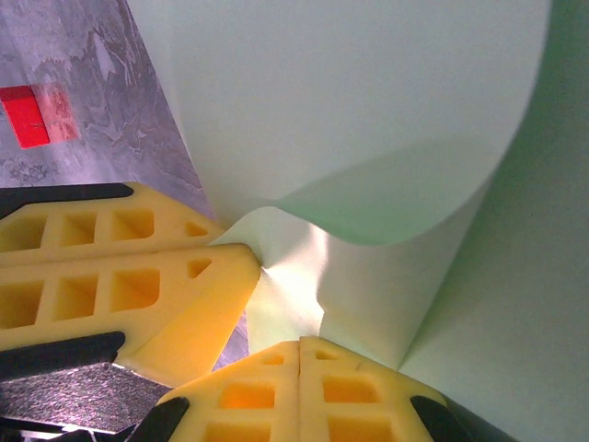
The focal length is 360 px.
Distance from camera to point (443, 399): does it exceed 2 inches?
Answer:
Yep.
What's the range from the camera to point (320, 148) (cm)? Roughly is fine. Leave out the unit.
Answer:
7
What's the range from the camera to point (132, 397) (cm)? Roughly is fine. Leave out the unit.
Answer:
8
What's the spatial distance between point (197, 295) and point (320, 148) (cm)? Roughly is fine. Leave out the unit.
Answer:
4
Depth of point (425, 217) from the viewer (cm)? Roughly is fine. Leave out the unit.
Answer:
5
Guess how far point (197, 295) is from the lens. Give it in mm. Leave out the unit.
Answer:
82
